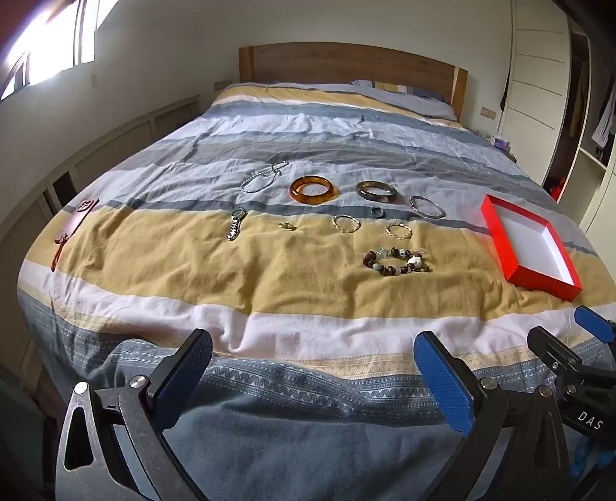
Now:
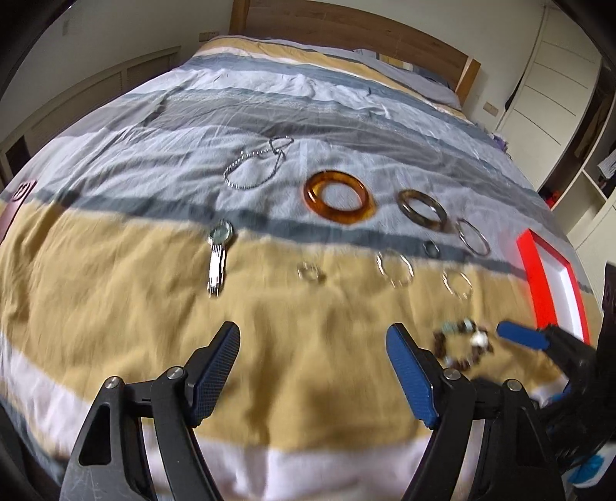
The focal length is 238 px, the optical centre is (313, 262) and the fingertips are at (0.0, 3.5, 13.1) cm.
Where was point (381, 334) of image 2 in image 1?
[324, 250]
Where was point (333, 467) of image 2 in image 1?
[286, 325]
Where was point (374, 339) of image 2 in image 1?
[319, 251]
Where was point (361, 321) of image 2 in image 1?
[312, 243]
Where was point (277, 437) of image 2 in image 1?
[255, 306]
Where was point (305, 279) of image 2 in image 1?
[282, 228]
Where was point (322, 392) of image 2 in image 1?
[282, 274]
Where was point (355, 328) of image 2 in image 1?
[307, 246]
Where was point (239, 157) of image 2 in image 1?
[250, 176]
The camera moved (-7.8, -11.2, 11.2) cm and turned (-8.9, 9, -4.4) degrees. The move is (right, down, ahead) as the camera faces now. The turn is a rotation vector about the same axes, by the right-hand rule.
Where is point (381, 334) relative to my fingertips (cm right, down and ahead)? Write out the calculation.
Same point in image 1: (324, 250)
Lens distortion: small
Without the rotation = (324, 250) rotated by (8.9, -9, 4.4) degrees = (289, 212)
Disparity in y = 212 - 334 = -122 px
Pixels from centre = 212 - 262 = -50 px
Depth = (focal length * move down - pixels from centre * move ahead) / disparity = (238 * (-11.2) - (-50) * 11.2) / (-122) = (-2665.6 - (-560)) / (-122) = -2105.6 / (-122) = 17.3 cm
Right of the camera: about 5.3 cm
Down from the camera: about 5.6 cm
From the fingertips = (right, down, depth) - fingertips = (5.3, 5.6, 17.3) - (0.0, 3.5, 13.1) = (5.3, 2.1, 4.2) cm
Would the fingertips close on that exact spot? no
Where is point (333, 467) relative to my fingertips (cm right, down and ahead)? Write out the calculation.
Same point in image 1: (286, 325)
Lens distortion: too large to triangulate
Estimated depth: about 11.2 cm
Right of the camera: about 1.3 cm
Down from the camera: about 13.3 cm
From the fingertips = (right, down, depth) - fingertips = (1.3, 13.3, 11.2) - (0.0, 3.5, 13.1) = (1.3, 9.8, -1.9) cm
Would the fingertips close on that exact spot? no
